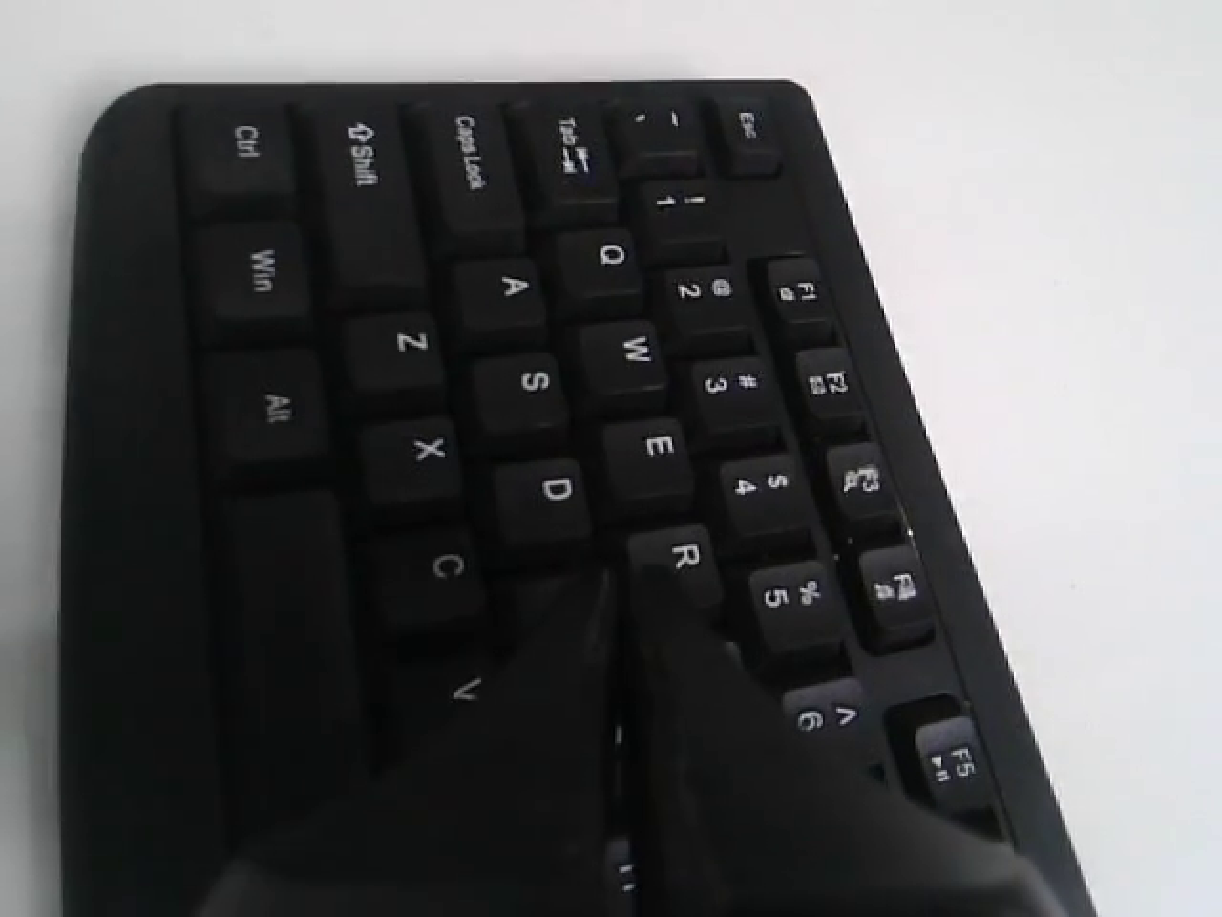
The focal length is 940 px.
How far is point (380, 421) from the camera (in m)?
0.150
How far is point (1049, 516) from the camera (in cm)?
20.6
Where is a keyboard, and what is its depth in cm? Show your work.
Position in the image: (380, 344)
Opposite edges: (63, 499), (948, 499)
Size in the image = 948 - 63 = 885 px
Physical size ≈ 14.7 cm
Distance from the camera = focal length × physical size / size in the image = 940 × 14.7 / 885 = 15.6 cm
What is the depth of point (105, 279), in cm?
15.2
